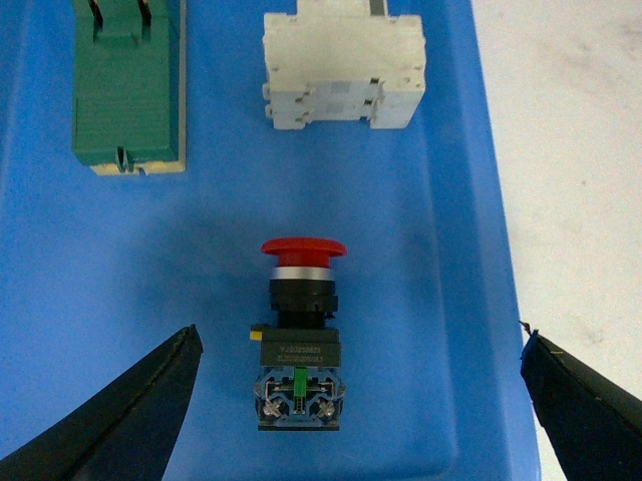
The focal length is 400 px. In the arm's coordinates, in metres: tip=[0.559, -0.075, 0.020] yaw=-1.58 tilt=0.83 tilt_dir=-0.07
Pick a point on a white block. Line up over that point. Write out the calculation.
White block: pixel (342, 64)
Spot straight below the gripper: (330, 345)
Gap right in the image ≈ 0.002 m
Gap up in the image ≈ 0.122 m
Image right, in the arm's axes = (cos(yaw), sin(yaw)) = (cos(-1.58), sin(-1.58)) = (-0.009, -1.000)
Image up, in the arm's axes = (-sin(yaw), cos(yaw)) = (1.000, -0.009)
Move = gap right · image right + gap up · image up = 0.002 · (-0.009, -1.000) + 0.122 · (1.000, -0.009) = (0.122, -0.003) m
Target = tip + move = (0.559, -0.075) + (0.122, -0.003) = (0.681, -0.078) m
Distance to move = √(0.122² + (-0.003)²) = 0.122 m
Already lined up (within 0.02 m)? 0.122 ≥ 0.02, so no
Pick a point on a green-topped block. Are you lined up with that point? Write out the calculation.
Green-topped block: pixel (126, 86)
Spot straight below the gripper: (330, 345)
Gap right in the image ≈ -0.093 m
Gap up in the image ≈ 0.108 m
Image right, in the arm's axes = (cos(yaw), sin(yaw)) = (cos(-1.58), sin(-1.58)) = (-0.009, -1.000)
Image up, in the arm's axes = (-sin(yaw), cos(yaw)) = (1.000, -0.009)
Move = gap right · image right + gap up · image up = -0.093 · (-0.009, -1.000) + 0.108 · (1.000, -0.009) = (0.109, 0.092) m
Target = tip + move = (0.559, -0.075) + (0.109, 0.092) = (0.668, 0.017) m
Distance to move = √(0.109² + 0.092²) = 0.143 m
Lined up (within 0.02 m)? 0.143 ≥ 0.02, so no
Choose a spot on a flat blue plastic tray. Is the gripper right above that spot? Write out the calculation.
Flat blue plastic tray: pixel (90, 282)
Spot straight below the gripper: (330, 345)
Gap right in the image ≈ -0.110 m
Gap up in the image ≈ 0.028 m
Image right, in the arm's axes = (cos(yaw), sin(yaw)) = (cos(-1.58), sin(-1.58)) = (-0.009, -1.000)
Image up, in the arm's axes = (-sin(yaw), cos(yaw)) = (1.000, -0.009)
Move = gap right · image right + gap up · image up = -0.110 · (-0.009, -1.000) + 0.028 · (1.000, -0.009) = (0.029, 0.110) m
Target = tip + move = (0.559, -0.075) + (0.029, 0.110) = (0.588, 0.035) m
Distance to move = √(0.029² + 0.110²) = 0.114 m
Lined up (within 0.02 m)? 0.114 ≥ 0.02, so no
